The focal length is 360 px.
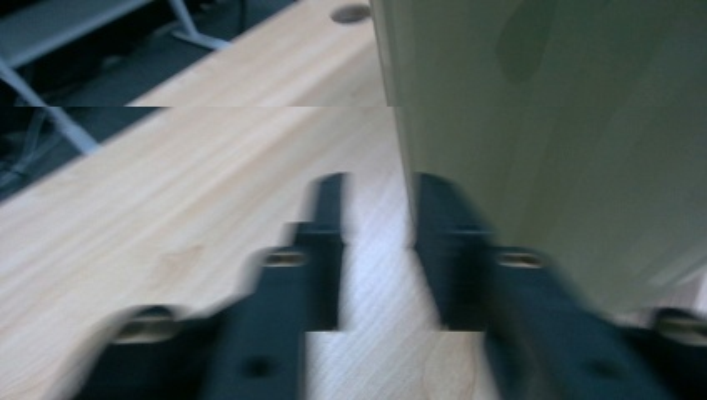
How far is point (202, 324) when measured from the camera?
65 millimetres

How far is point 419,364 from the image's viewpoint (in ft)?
0.574

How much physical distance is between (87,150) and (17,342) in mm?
1498

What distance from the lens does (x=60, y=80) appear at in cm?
158.2

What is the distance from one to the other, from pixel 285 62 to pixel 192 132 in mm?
136

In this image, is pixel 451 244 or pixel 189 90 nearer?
pixel 451 244

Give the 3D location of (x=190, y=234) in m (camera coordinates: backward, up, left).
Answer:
(-0.251, -0.024, 0.113)

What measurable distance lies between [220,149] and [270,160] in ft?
0.172

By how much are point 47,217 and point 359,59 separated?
314mm

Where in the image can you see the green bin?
(566,132)

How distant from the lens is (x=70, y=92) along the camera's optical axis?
1633 millimetres

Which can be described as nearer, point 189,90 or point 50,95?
point 189,90

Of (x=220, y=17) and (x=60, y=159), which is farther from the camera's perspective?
(x=220, y=17)

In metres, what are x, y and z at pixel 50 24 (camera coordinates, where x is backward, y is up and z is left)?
(-1.443, 0.708, 1.215)

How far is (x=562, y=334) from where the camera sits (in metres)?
0.053

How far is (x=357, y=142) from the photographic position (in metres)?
0.295

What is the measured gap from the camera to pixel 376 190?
0.842ft

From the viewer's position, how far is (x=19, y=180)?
4.507 ft
